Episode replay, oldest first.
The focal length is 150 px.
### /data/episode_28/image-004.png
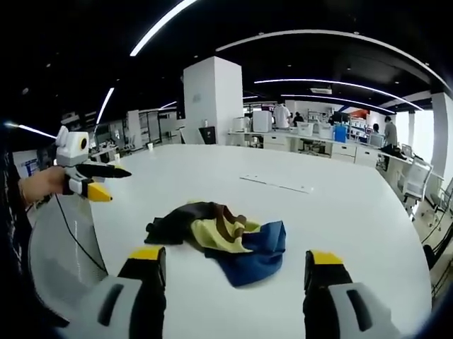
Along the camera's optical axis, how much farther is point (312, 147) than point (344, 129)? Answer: Looks like 2.30 meters.
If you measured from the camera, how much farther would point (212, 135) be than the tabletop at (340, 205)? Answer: Close to 2.44 meters.
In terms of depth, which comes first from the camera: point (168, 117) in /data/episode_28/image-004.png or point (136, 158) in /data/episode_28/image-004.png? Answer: Point (136, 158) in /data/episode_28/image-004.png.
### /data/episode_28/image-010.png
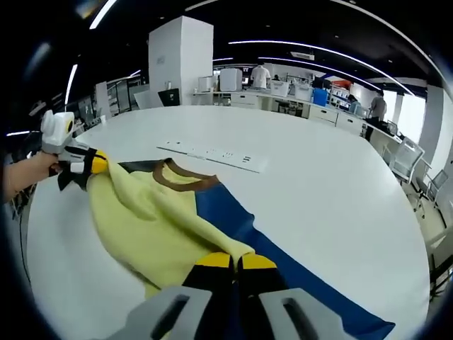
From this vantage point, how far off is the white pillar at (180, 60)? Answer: Roughly 1.82 meters.
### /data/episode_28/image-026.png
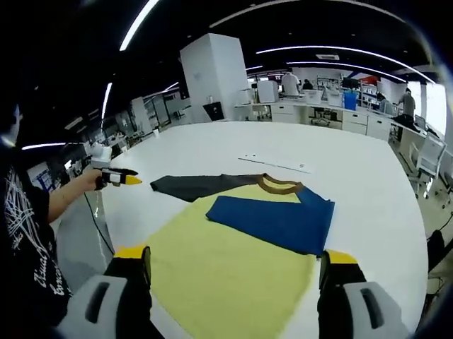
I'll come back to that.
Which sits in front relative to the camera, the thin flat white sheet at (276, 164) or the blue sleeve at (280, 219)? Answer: The blue sleeve sits closer.
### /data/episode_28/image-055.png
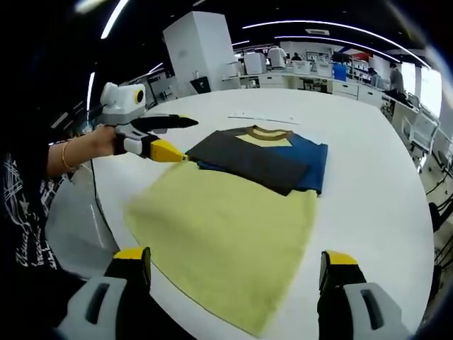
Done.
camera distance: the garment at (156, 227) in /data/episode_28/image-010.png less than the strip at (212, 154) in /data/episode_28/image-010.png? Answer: yes
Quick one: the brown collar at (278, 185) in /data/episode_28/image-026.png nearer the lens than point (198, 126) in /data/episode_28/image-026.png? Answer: yes
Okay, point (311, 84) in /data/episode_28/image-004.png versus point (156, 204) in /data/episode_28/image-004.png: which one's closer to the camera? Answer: Point (156, 204) in /data/episode_28/image-004.png is the nearer one.
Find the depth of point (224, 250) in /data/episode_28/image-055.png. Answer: 0.20 meters, roughly.
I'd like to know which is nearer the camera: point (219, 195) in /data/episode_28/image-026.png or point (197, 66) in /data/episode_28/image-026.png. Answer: That would be point (219, 195) in /data/episode_28/image-026.png.
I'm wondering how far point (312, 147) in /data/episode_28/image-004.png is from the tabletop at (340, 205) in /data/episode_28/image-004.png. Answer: It comes to 4.34 meters.
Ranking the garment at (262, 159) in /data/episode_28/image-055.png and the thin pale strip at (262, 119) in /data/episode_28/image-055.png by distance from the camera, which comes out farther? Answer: The thin pale strip is further.
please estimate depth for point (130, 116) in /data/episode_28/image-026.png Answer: Roughly 4.63 meters from the viewpoint.
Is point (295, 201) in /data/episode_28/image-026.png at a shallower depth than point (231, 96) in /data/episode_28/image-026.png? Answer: yes
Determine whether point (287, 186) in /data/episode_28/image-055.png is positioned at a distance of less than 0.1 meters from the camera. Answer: no
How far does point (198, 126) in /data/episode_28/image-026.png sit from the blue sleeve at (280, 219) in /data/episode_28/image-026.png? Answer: The distance is about 1.35 meters.
